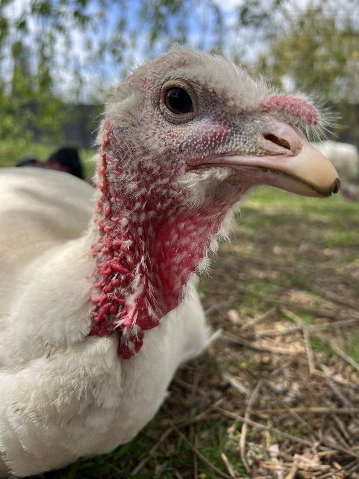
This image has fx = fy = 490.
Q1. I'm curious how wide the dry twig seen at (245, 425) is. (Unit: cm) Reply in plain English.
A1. 0.4 cm, roughly.

